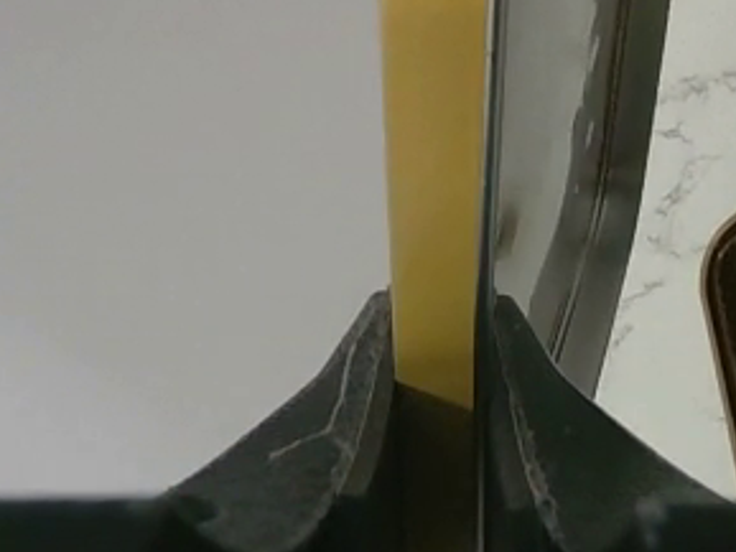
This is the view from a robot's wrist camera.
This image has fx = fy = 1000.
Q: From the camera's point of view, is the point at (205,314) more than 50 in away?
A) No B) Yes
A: A) No
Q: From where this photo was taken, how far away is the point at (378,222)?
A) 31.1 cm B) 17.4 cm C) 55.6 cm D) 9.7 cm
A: C) 55.6 cm
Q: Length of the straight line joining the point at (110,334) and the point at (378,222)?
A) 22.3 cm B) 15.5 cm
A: B) 15.5 cm
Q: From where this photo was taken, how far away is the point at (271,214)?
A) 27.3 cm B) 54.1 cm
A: B) 54.1 cm
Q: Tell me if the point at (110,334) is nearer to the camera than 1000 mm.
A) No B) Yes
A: B) Yes
